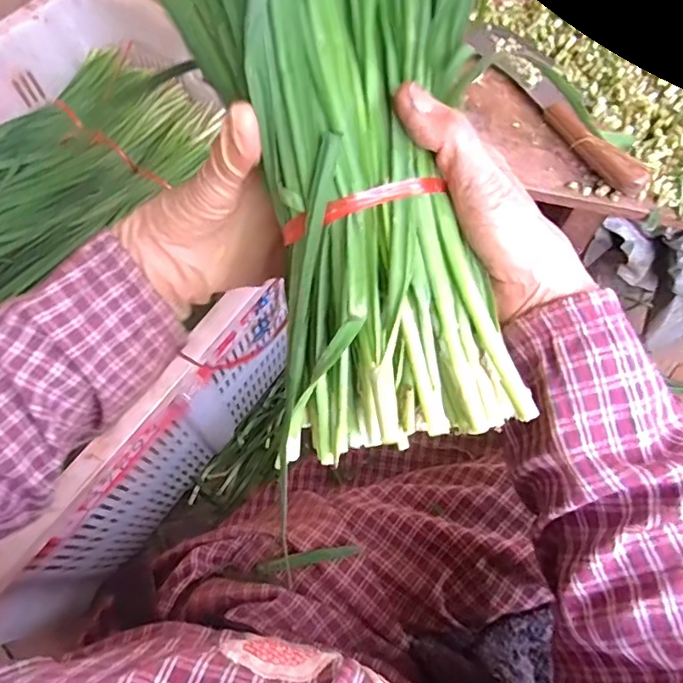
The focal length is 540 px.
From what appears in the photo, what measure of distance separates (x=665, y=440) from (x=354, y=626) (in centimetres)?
22.4

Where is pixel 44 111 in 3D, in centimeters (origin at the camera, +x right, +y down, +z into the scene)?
(-38.4, -29.8, 70.0)

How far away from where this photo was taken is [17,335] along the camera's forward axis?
28.1cm

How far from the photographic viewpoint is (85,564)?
58.1 centimetres

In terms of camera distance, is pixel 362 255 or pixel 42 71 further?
pixel 42 71

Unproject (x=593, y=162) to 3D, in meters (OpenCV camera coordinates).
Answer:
(0.236, -0.168, 0.507)

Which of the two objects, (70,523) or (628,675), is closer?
(628,675)

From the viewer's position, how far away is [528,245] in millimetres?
243

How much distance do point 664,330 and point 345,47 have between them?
2.428 ft

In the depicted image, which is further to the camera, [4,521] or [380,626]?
[380,626]

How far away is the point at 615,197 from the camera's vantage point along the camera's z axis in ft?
1.67

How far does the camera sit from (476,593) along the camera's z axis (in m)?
0.36

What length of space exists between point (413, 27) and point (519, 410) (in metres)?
0.18

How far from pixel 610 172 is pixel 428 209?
347 mm

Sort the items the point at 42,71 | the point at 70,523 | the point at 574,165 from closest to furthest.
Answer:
1. the point at 70,523
2. the point at 574,165
3. the point at 42,71

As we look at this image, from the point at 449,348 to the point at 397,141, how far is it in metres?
0.09

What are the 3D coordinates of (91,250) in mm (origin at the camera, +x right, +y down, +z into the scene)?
(-135, -49, 292)

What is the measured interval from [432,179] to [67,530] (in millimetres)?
438

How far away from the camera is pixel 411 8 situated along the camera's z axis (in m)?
0.25

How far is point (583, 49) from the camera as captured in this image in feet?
1.88

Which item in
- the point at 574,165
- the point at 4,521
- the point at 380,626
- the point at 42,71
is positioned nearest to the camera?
the point at 4,521

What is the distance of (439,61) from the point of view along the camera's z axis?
272 millimetres

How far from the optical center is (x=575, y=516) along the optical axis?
252mm
